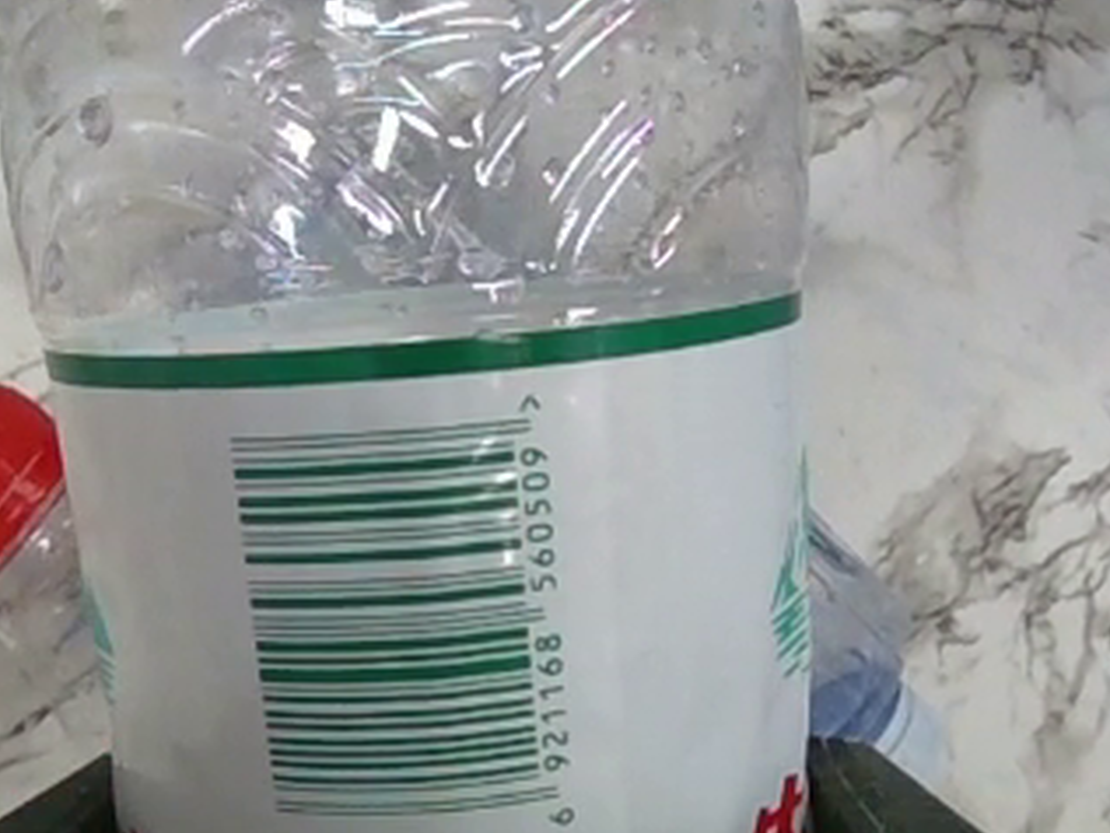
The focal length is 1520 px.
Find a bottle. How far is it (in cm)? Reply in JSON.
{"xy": [404, 36], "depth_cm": 10.1}
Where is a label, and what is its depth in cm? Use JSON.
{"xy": [446, 544], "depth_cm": 10.1}
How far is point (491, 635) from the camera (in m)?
0.103
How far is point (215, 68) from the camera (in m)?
0.102
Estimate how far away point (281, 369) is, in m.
0.099
